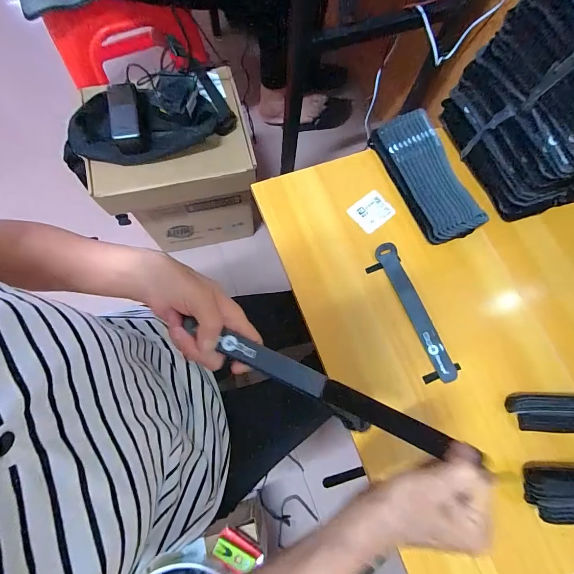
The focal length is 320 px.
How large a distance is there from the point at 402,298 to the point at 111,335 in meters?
0.358

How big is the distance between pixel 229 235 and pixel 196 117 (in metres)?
0.351

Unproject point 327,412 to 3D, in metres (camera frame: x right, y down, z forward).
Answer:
(0.065, 0.202, 0.511)

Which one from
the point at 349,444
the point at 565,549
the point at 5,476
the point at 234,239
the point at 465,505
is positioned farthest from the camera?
the point at 234,239

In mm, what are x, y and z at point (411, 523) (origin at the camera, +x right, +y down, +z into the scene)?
(88, 167, 225)

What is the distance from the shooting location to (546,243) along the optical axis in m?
0.483

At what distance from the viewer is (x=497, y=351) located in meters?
0.438

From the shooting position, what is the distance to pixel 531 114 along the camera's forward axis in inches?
15.25

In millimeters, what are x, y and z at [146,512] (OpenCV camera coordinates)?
(-104, 167, 236)

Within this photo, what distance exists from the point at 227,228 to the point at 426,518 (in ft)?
2.680

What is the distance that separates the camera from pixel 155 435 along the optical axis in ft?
0.887

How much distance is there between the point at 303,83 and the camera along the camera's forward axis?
97.7cm

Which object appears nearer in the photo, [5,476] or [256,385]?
[5,476]

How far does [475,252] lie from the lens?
0.473m

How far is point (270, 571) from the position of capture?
10.32 inches

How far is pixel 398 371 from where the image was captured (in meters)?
0.410

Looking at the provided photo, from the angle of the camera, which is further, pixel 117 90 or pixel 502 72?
pixel 117 90

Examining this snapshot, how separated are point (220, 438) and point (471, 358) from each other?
1.155 feet

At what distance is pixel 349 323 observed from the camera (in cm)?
42.8

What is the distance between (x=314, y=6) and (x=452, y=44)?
0.320 meters

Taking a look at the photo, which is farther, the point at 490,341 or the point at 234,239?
the point at 234,239

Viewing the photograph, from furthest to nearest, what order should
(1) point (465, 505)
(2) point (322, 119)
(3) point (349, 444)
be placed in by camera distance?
(2) point (322, 119) > (3) point (349, 444) > (1) point (465, 505)

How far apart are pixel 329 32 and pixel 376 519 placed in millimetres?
981
